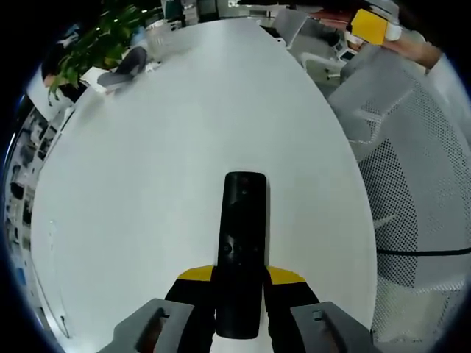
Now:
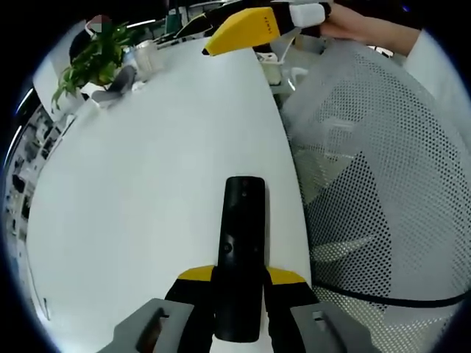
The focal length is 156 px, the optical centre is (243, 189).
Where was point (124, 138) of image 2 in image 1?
[153, 120]
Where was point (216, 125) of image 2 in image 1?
[275, 109]
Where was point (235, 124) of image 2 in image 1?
[294, 110]
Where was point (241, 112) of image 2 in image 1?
[294, 97]
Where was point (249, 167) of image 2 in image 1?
[321, 154]
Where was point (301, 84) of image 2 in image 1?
[350, 80]
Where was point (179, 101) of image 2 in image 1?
[217, 81]
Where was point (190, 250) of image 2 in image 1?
[283, 242]
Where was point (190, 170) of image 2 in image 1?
[265, 156]
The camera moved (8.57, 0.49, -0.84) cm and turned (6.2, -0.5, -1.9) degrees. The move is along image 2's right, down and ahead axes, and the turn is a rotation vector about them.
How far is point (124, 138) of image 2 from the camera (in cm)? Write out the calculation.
Same point in image 1: (153, 120)
Lens distortion: too large to triangulate
Depth ≈ 21.1 cm
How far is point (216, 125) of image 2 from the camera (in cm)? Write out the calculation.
Same point in image 1: (275, 109)
Lens distortion: too large to triangulate
Depth ≈ 20.4 cm
